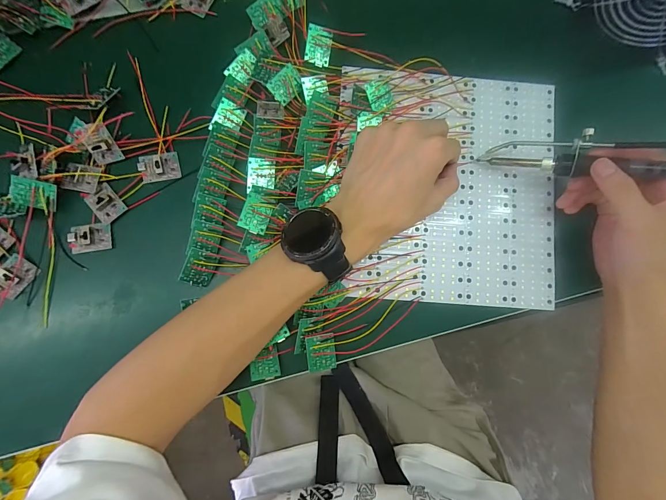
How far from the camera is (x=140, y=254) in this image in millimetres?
312

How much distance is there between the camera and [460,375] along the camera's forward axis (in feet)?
3.385

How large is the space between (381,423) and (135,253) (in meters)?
0.349

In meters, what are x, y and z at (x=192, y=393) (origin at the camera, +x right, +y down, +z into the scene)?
(-0.103, 0.105, 0.237)

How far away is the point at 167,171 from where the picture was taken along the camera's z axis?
31.5 centimetres

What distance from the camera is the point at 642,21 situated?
330mm

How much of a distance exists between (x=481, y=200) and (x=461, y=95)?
0.374ft

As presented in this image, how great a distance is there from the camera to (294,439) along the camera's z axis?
1.310 ft

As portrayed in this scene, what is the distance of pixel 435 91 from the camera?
341 mm

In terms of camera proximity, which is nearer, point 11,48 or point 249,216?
point 249,216

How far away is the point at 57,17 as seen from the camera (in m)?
0.324

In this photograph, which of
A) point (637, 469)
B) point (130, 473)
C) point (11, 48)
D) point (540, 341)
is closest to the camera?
point (130, 473)

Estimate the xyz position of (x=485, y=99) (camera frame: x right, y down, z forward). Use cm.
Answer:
(16.3, -16.0, 34.4)

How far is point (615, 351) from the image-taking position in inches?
12.05

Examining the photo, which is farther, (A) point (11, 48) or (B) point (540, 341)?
(B) point (540, 341)

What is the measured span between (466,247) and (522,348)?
96.8cm

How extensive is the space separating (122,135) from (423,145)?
0.943 ft

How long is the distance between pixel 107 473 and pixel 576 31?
67.0cm

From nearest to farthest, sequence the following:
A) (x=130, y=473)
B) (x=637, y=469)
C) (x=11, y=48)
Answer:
1. (x=130, y=473)
2. (x=637, y=469)
3. (x=11, y=48)

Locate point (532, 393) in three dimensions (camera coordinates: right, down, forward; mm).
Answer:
(669, 481, 1084)

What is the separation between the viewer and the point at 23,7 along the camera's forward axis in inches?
12.49

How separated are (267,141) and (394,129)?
0.125 m

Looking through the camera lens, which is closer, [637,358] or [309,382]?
[637,358]
